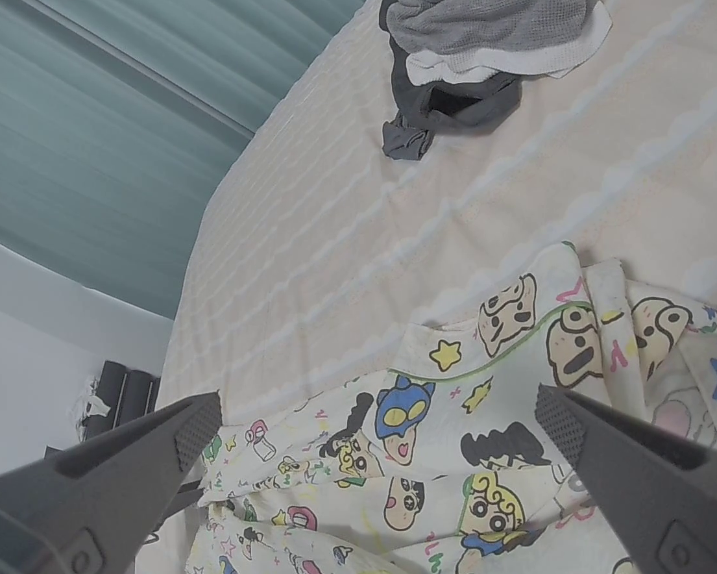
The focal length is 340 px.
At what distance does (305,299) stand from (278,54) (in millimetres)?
1262

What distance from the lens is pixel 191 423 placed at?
0.08 m

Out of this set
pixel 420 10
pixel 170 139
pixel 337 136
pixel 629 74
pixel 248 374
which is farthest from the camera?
pixel 170 139

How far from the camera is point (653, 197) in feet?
0.48

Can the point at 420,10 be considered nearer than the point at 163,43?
Yes

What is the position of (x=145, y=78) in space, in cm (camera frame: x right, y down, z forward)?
(-94.3, -85.7, 112.5)

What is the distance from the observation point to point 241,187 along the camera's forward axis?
99.3 centimetres

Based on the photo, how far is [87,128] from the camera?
122.2 centimetres

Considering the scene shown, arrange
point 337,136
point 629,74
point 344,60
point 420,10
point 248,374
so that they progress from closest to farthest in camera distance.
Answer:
point 629,74 → point 420,10 → point 248,374 → point 337,136 → point 344,60

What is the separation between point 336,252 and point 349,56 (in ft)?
1.92

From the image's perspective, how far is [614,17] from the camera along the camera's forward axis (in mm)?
178

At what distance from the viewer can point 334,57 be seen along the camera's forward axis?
792 millimetres

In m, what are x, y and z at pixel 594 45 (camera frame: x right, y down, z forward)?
(0.195, -0.190, 0.191)

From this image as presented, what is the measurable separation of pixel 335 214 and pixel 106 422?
221.3 centimetres

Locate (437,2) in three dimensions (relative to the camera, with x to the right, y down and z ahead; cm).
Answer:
(8.2, -29.2, 26.6)

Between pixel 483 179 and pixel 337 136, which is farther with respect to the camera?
pixel 337 136

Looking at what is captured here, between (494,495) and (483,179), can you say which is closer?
(494,495)

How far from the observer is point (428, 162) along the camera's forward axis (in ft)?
1.04

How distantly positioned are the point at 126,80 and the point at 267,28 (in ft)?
2.20

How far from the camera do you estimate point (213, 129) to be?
1.37m

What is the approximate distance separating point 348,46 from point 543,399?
90.7 centimetres

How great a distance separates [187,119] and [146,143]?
255mm

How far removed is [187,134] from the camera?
53.73 inches
